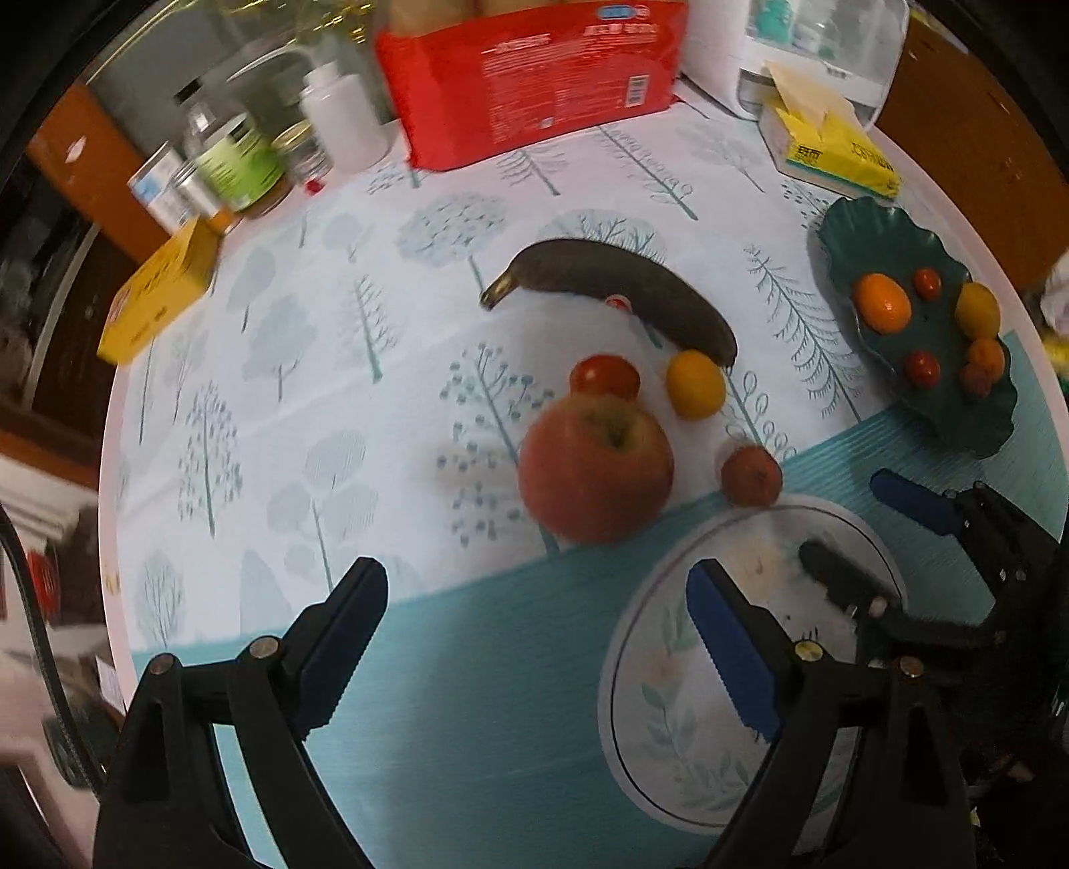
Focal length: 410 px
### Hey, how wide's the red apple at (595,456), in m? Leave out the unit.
0.063

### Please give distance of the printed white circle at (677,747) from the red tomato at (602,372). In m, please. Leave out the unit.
0.197

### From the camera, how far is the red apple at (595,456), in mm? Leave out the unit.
152

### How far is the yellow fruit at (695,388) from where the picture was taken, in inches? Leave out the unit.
7.4

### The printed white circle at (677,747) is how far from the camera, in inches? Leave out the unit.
6.4

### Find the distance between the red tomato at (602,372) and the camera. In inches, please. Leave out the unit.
7.7

